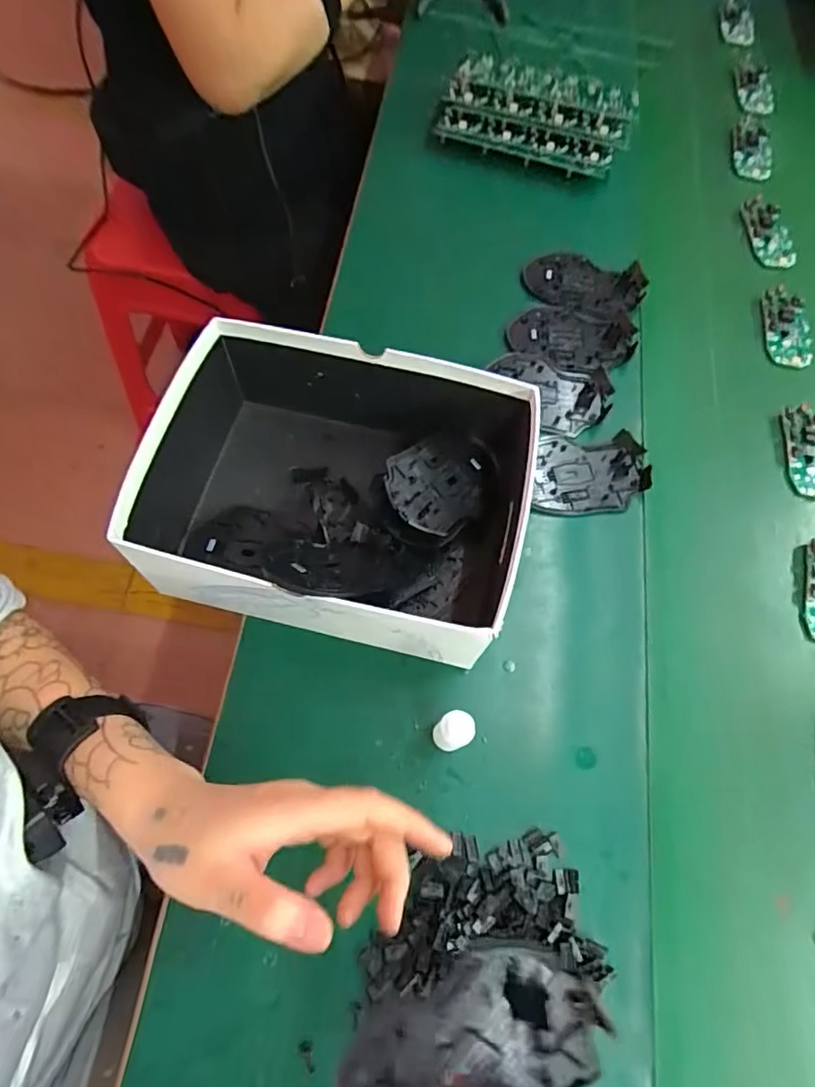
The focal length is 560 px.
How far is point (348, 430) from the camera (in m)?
0.355
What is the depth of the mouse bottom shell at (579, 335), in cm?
52.2
